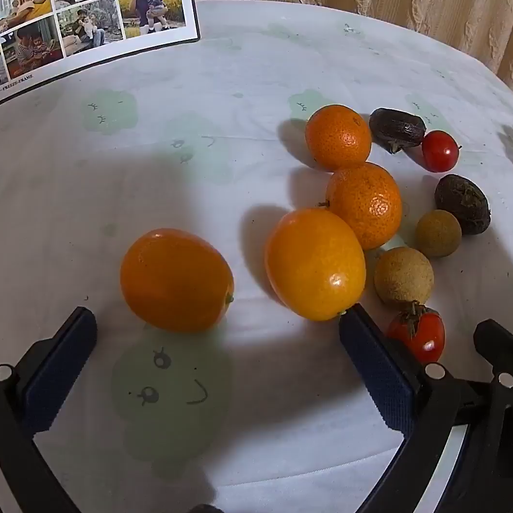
### Suppose the round orange citrus fruit located at column 176, row 279 gets nudged to the right in the picture; would it end up more centred?
A: no B: yes
B

### Should I advise someone starting from the round orange citrus fruit located at column 176, row 279 to search to the left in the image for the dark roundish fruit located at column 456, row 195?
A: no B: yes
A

### If you slide a card upward over the picture from the bottom, which of the round orange citrus fruit located at column 176, row 279 or the dark roundish fruit located at column 456, row 195 disappears sooner?
A: the round orange citrus fruit B: the dark roundish fruit
A

